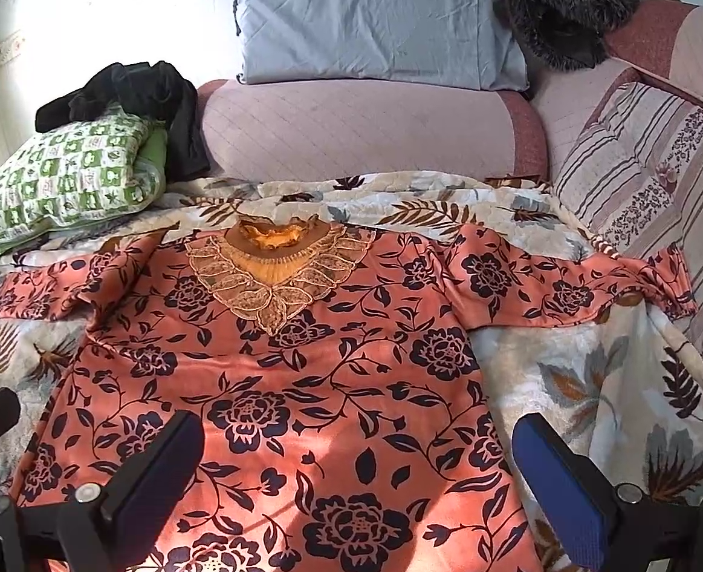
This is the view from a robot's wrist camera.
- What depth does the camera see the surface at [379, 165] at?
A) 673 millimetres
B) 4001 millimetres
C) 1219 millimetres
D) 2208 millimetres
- A
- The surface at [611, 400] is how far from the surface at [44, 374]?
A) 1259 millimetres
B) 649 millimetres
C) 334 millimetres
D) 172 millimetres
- B
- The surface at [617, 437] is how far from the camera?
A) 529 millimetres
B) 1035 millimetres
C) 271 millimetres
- C
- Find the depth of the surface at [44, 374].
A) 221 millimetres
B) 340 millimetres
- B
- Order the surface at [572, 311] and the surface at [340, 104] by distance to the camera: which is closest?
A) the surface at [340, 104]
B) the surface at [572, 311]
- B
